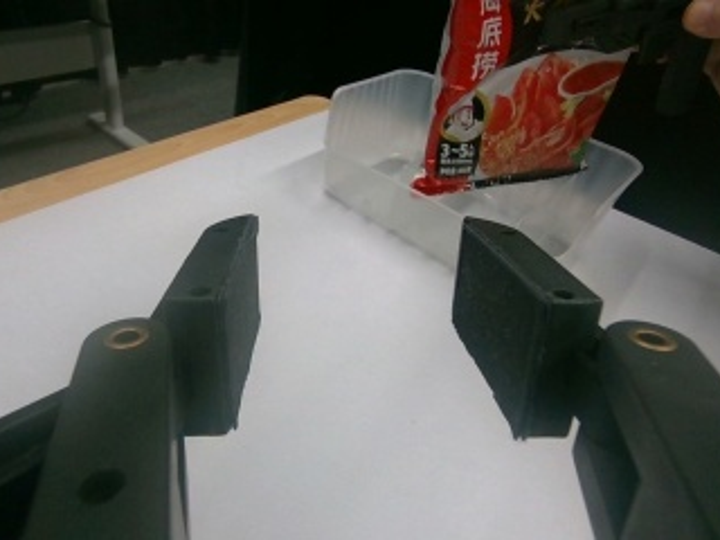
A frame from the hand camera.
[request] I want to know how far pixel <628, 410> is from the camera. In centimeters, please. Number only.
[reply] 6.5
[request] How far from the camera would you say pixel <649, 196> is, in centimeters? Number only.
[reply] 72.2
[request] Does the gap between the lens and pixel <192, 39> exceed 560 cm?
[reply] No.
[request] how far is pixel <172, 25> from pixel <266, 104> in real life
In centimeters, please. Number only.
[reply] 113.0
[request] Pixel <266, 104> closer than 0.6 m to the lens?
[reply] No.
